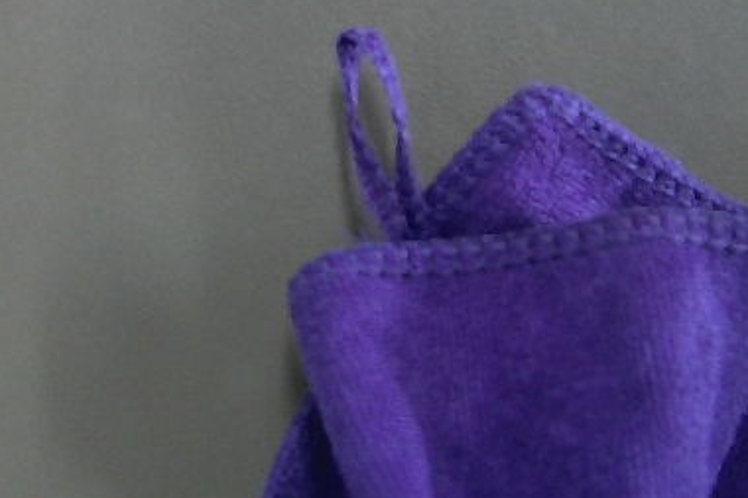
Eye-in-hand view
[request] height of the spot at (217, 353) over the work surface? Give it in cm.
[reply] 0.0
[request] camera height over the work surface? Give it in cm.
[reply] 16.9
